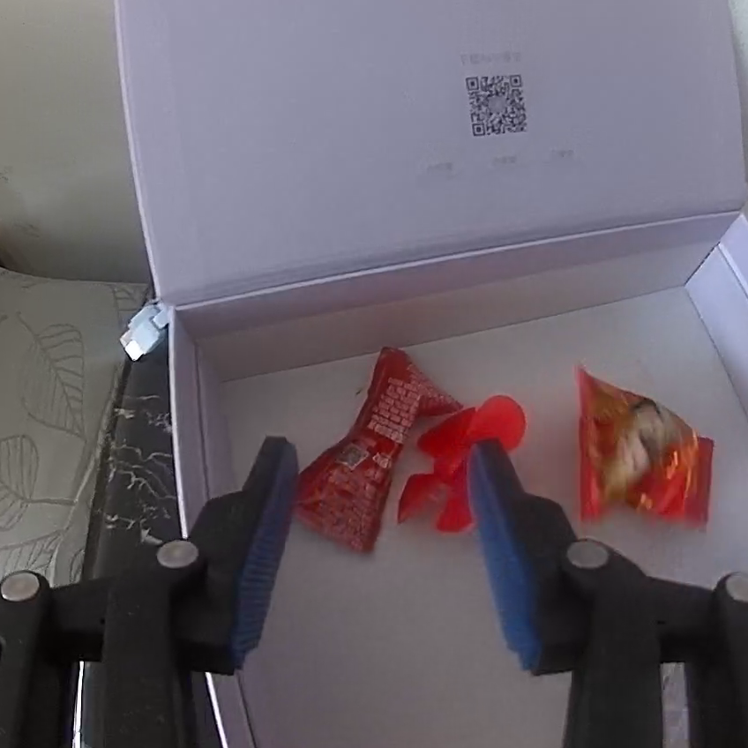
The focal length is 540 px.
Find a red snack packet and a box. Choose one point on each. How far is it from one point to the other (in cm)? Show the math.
Red snack packet: pixel (340, 499), depth ≈ 17.3 cm
Box: pixel (448, 125), depth ≈ 15.8 cm
Difference in the image plane ≈ 12.5 cm
Depth difference = 17.3 - 15.8 = 1.5 cm
Total distance = √(difference in the image plane² + depth difference²) = √(12.5² + 1.5²) = 12.6 cm
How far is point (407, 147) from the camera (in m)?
0.158
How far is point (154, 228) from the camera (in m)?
0.151
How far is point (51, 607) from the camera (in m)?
0.062
